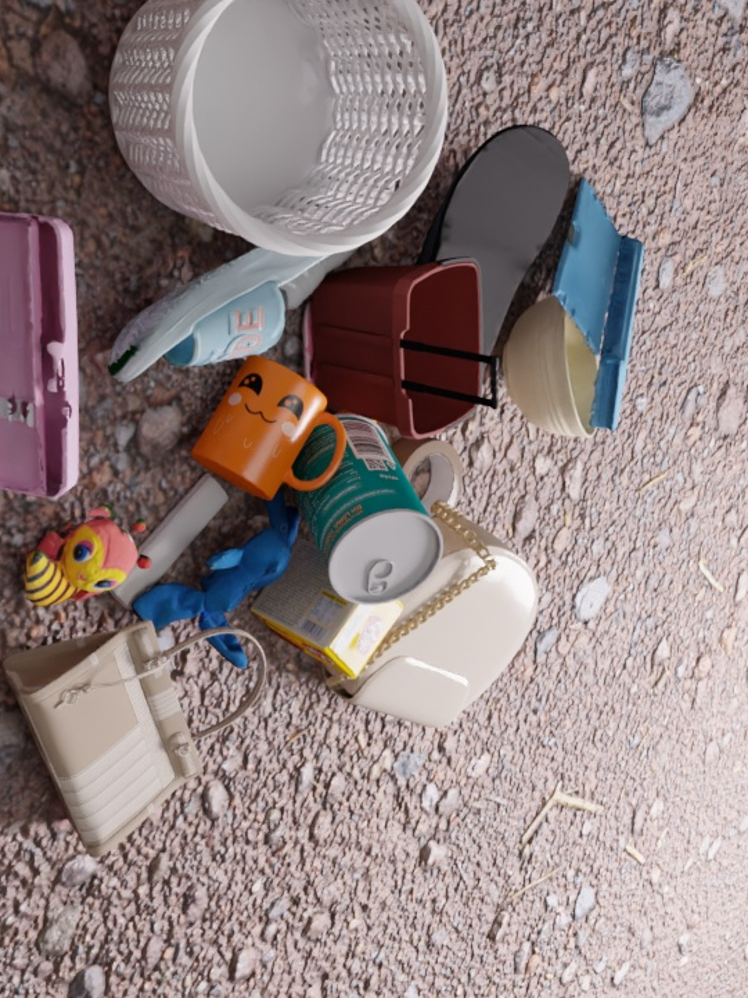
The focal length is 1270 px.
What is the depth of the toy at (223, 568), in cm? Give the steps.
Opposite edges: (142, 620), (294, 506)
Real span ≈ 16.3 cm
Span in the image = √((294 - 142)² + (620 - 506)²) = 190 px
Depth = focal length · real span / span in the image = 1270 · 16.3 / 190 = 109.0 cm
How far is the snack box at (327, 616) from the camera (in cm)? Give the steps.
Opposite edges: (262, 589), (368, 663)
Real span ≈ 11.7 cm
Span in the image = √((368 - 262)² + (663 - 589)²) = 129 px
Depth = focal length · real span / span in the image = 1270 · 11.7 / 129 = 115.2 cm
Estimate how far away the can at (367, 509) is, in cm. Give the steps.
Opposite edges: (315, 427), (405, 594)
Real span ≈ 16.4 cm
Span in the image = √((405 - 315)² + (594 - 427)²) = 190 px
Depth = focal length · real span / span in the image = 1270 · 16.4 / 190 = 109.6 cm
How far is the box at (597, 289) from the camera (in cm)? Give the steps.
Opposite edges: (583, 179), (612, 429)
Real span ≈ 25.4 cm
Span in the image = √((612 - 583)² + (429 - 179)²) = 252 px
Depth = focal length · real span / span in the image = 1270 · 25.4 / 252 = 128.0 cm
